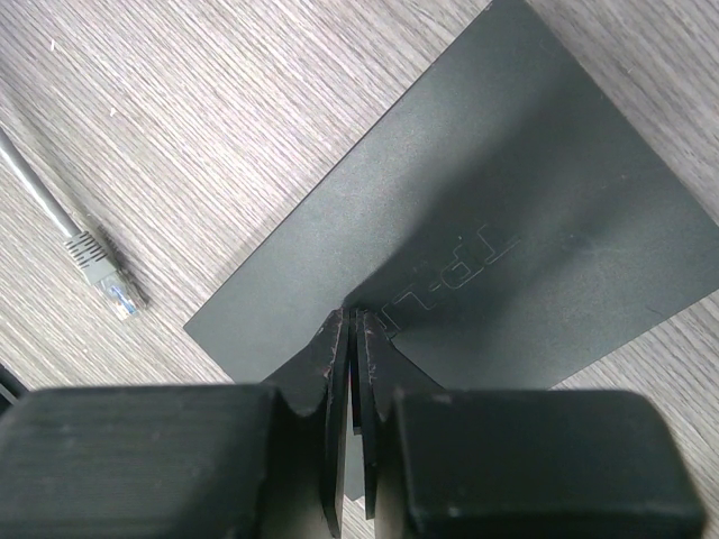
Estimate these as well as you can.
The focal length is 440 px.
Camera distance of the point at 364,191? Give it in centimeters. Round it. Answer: 14 centimeters
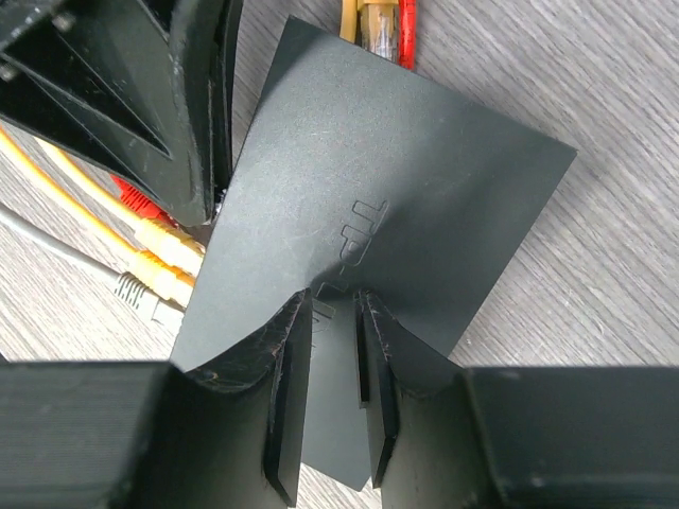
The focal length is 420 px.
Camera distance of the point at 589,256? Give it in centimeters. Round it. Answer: 15 centimeters
